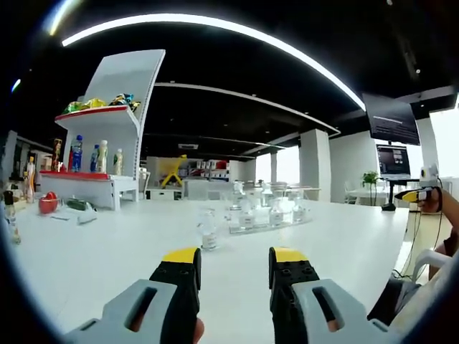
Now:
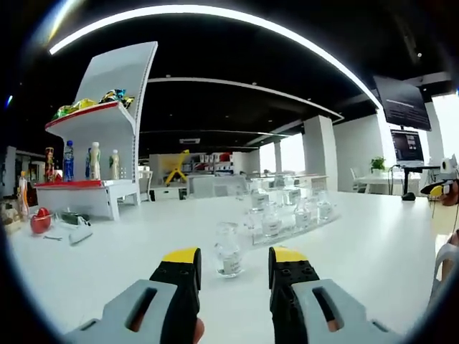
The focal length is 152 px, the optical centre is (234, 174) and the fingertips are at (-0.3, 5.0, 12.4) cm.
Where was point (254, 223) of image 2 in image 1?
[233, 217]
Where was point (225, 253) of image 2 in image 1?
[205, 233]
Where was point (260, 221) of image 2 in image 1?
[238, 217]
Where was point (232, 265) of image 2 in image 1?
[208, 240]
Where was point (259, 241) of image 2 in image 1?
[235, 231]
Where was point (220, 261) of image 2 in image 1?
[201, 237]
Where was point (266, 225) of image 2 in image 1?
[242, 219]
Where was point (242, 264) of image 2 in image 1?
[218, 241]
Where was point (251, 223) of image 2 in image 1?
[229, 217]
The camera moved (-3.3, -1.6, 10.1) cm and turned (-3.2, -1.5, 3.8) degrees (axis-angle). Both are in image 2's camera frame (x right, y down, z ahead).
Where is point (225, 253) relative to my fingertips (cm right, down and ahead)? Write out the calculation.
In image 1: (205, 233)
Lens distortion: too large to triangulate
Depth by eye ≈ 21.4 cm
Right of the camera ≈ -1.4 cm
Down from the camera ≈ 12.4 cm
Offset = (right, down, depth) - fingertips = (-1.4, 12.4, 21.4) - (-0.3, 5.0, 12.4) = (-1.1, 7.4, 9.0) cm
Between the fingers? no
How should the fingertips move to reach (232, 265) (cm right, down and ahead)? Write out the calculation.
In image 1: (208, 240)
Lens distortion: too large to triangulate
Depth by eye ≈ 21.0 cm
Right of the camera ≈ -0.2 cm
Down from the camera ≈ 14.5 cm
Offset = (right, down, depth) - fingertips = (-0.2, 14.5, 21.0) - (-0.3, 5.0, 12.4) = (0.1, 9.5, 8.6) cm
Between the fingers? no
